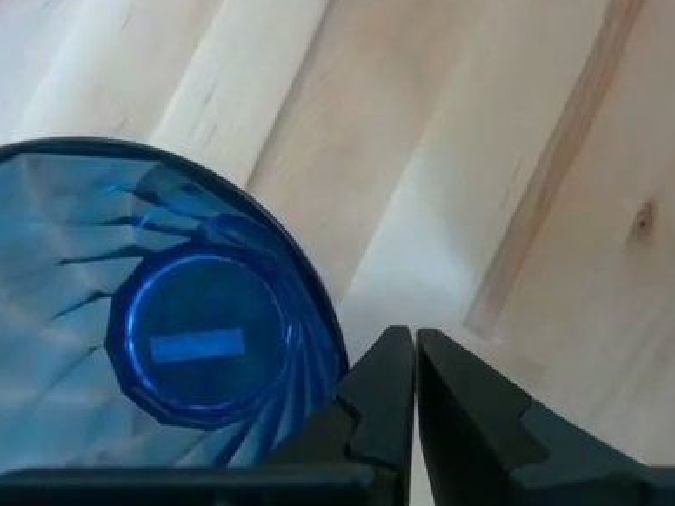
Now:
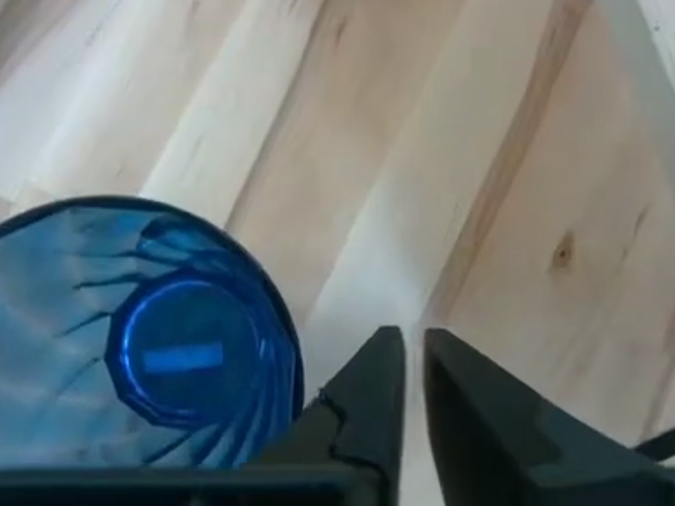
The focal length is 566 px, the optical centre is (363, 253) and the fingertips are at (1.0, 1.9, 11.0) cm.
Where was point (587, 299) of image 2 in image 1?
[671, 278]
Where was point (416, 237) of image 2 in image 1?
[467, 207]
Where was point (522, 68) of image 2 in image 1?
[596, 3]
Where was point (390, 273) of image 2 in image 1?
[437, 248]
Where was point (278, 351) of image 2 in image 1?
[308, 337]
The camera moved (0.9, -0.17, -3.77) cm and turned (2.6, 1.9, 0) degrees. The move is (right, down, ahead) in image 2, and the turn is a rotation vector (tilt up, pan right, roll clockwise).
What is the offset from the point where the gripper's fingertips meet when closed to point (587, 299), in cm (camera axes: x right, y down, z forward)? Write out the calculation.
Same point in image 1: (671, 278)
Lens distortion: small
With the camera's turn undone = (671, 278) rotated by (-2.6, -1.9, 0) degrees = (648, 303)
Disparity in x = 648 - 587 = 61 px
Pixels from centre = 648 - 363 = 285 px
Depth = (focal length · move right - pixels from centre · move ahead) / disparity = (566 · 0.9 - 285 · (-3.77)) / 61 = (509.4 - (-1074.45)) / 61 = 1583.85 / 61 = 26.0 cm
Right of the camera = (x - centre x) · depth / focal length = (587 - 363) · 26.0 / 566 = 10.3 cm
Down from the camera = (y - centre y) · depth / focal length = (299 - 253) · 26.0 / 566 = 2.1 cm
From the fingertips = (right, down, depth) - fingertips = (10.3, 2.1, 26.0) - (1.0, 1.9, 11.0) = (9.3, 0.2, 15.0) cm
Between the fingers? no
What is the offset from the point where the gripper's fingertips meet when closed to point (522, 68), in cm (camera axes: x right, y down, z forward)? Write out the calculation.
Same point in image 1: (596, 3)
Lens distortion: small
With the camera's turn undone = (596, 3) rotated by (-2.6, -1.9, 0) degrees = (570, 36)
Disparity in x = 570 - 522 = 48 px
Pixels from centre = 570 - 363 = 207 px
Depth = (focal length · move right - pixels from centre · move ahead) / disparity = (566 · 0.9 - 207 · (-3.77)) / 48 = (509.4 - (-780.39)) / 48 = 1289.79 / 48 = 26.9 cm
Right of the camera = (x - centre x) · depth / focal length = (522 - 363) · 26.9 / 566 = 7.6 cm
Down from the camera = (y - centre y) · depth / focal length = (68 - 253) · 26.9 / 566 = -8.8 cm
From the fingertips = (right, down, depth) - fingertips = (7.6, -8.8, 26.9) - (1.0, 1.9, 11.0) = (6.6, -10.7, 15.9) cm
Between the fingers? no
